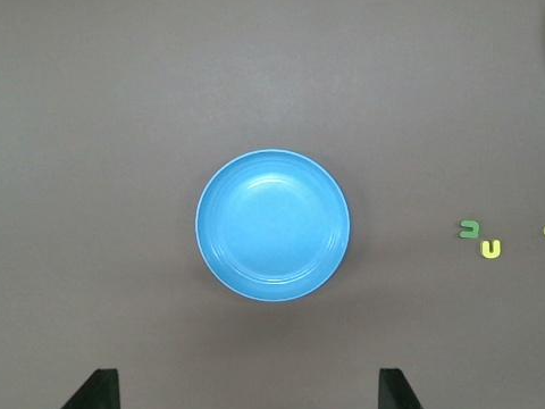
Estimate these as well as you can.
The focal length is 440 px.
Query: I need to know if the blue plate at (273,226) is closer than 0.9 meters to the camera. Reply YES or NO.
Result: YES
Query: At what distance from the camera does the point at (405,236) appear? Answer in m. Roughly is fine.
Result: 0.58 meters
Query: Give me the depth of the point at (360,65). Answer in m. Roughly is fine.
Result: 0.56 meters
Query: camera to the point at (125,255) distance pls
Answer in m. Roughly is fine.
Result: 0.60 meters
